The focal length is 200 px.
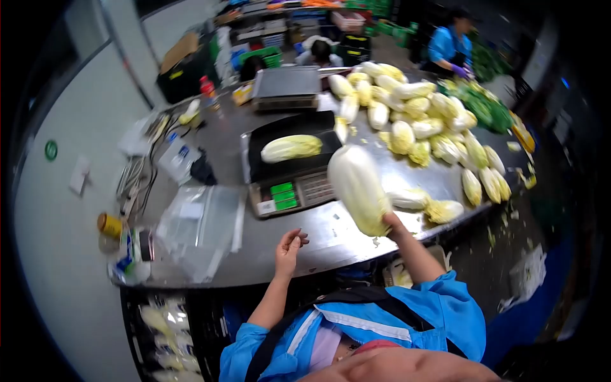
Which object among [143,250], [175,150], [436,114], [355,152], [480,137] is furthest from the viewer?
[480,137]

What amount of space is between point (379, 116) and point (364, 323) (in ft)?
2.90

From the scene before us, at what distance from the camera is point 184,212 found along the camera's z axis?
0.69 metres

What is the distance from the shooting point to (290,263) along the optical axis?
408 millimetres

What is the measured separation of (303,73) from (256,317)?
3.479 feet

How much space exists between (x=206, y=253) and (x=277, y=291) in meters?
0.39

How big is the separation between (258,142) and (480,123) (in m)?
1.51

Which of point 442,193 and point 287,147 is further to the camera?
point 442,193

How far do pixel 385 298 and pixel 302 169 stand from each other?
1.722 ft

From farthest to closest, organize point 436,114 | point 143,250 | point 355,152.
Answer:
point 436,114
point 143,250
point 355,152

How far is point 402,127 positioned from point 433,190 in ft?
1.05

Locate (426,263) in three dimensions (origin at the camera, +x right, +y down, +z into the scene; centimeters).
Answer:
(25.0, 17.1, 35.2)

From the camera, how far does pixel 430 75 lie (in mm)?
1398

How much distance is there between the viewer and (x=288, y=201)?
0.68 metres

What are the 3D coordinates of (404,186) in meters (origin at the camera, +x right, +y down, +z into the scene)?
(0.380, 0.004, 0.744)

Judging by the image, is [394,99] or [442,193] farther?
[394,99]

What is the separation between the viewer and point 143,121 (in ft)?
3.07

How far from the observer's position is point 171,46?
118.2 centimetres

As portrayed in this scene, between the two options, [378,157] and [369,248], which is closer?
[369,248]

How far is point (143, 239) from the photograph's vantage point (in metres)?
0.62

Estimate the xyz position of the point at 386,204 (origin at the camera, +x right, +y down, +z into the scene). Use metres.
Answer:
(0.146, 0.038, 0.366)

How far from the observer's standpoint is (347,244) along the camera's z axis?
2.127 ft

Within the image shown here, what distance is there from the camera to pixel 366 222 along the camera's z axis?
1.183ft
